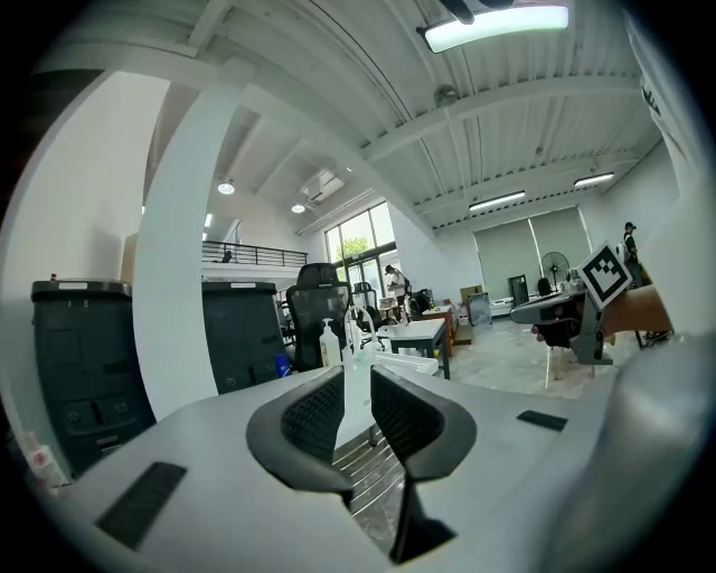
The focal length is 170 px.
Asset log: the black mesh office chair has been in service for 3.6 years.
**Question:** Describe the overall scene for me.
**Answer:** A wide fisheye view of a bright, high-ceilinged indoor workspace, with dark gripper jaws in the foreground. Behind them are a white bottle, a mesh-backed office chair, large dark bins and some tables. A few people are in the background, and a black-and-white square marker is on a device at the right.

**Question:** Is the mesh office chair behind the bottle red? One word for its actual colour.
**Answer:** Black

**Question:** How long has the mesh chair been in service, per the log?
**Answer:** 3.6 years

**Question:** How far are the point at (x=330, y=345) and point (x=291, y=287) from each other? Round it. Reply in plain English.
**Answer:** Around 0.5m, point to point.

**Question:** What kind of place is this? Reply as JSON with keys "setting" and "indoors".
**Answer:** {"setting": "open workshop or office space", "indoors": true}

